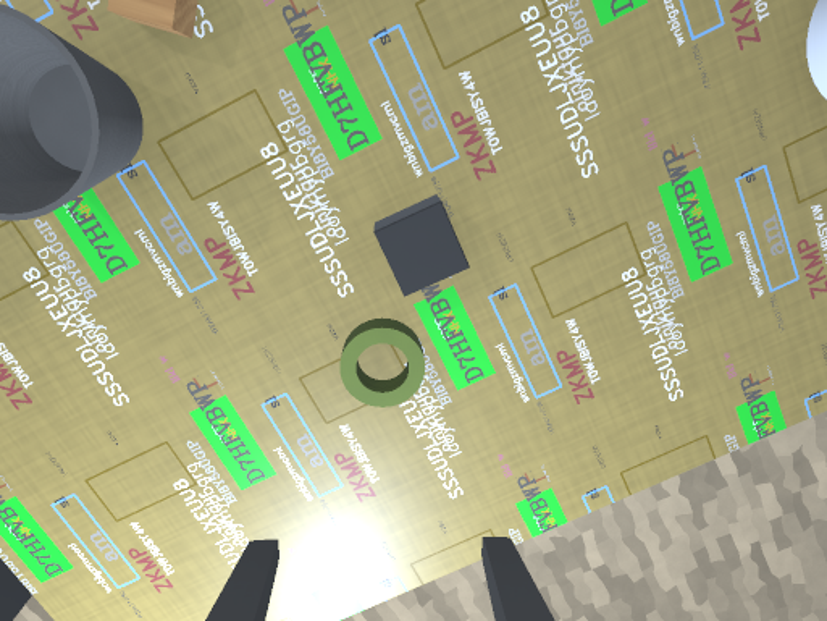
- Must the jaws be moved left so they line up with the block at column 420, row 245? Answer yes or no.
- No.
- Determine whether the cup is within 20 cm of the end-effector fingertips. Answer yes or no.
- No.
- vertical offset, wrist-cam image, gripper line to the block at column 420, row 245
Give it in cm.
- Up by 1.9 cm.
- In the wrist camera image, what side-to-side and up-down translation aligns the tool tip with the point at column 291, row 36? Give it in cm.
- Left by 4.8 cm, then up by 12.6 cm.
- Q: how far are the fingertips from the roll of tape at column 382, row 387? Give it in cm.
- About 25.6 cm.
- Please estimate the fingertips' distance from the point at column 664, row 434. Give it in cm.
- About 33.8 cm.
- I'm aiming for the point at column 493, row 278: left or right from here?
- Right.
